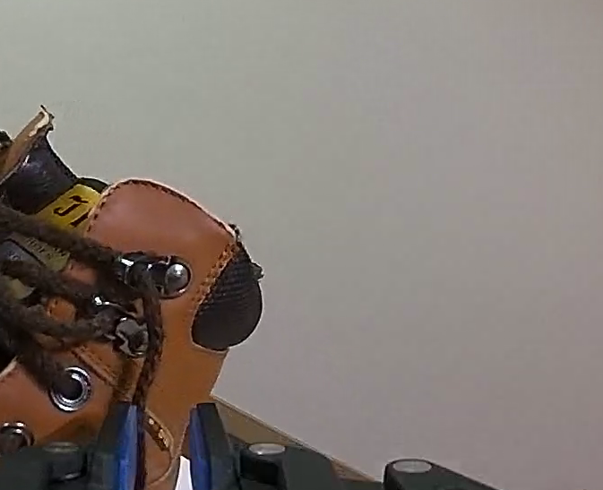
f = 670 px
[INFO] closest between the point at <410, 442> and the point at <107, 489>: the point at <107, 489>
[INFO] viewer distance to the point at <305, 358>: 1.88m
[INFO] range to the point at <454, 219>: 1.76m
